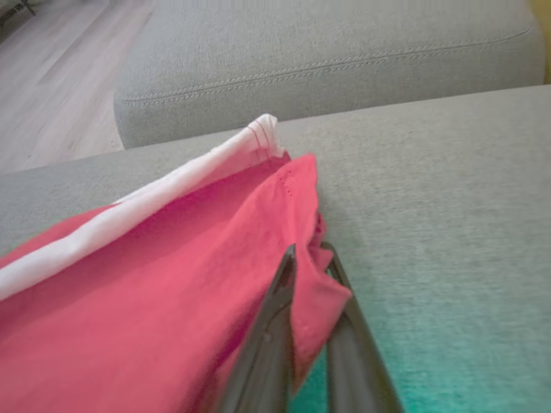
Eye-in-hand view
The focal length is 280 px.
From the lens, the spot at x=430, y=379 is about 9.2 cm away.
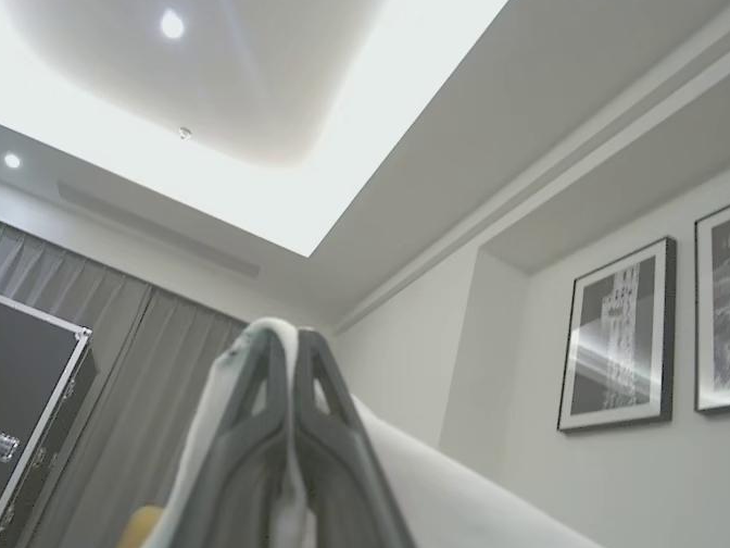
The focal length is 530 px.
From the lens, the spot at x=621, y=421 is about 164.4 cm away.
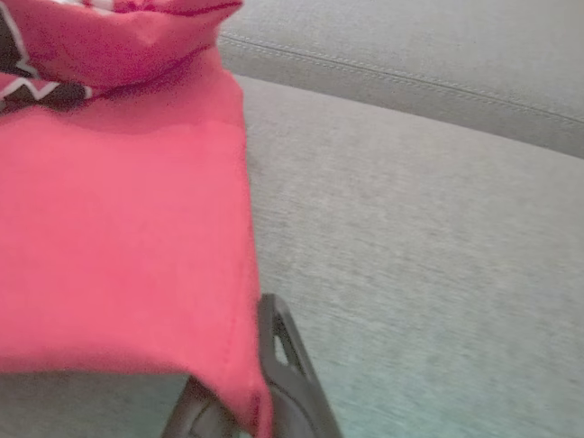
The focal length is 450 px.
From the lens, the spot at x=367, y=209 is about 20.0 cm away.
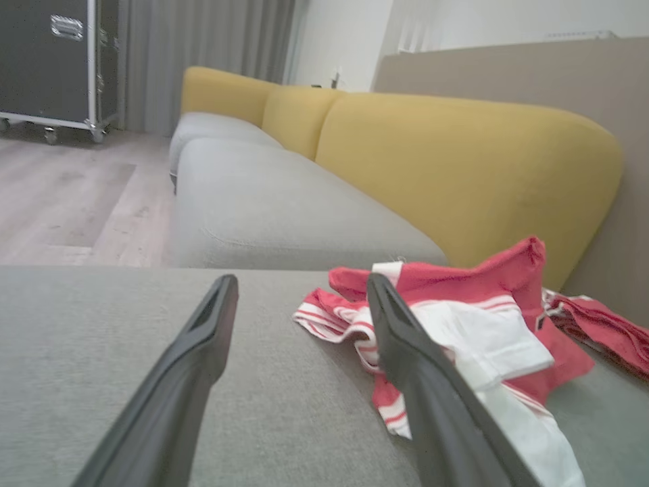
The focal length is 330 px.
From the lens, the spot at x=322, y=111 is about 160.2 cm away.
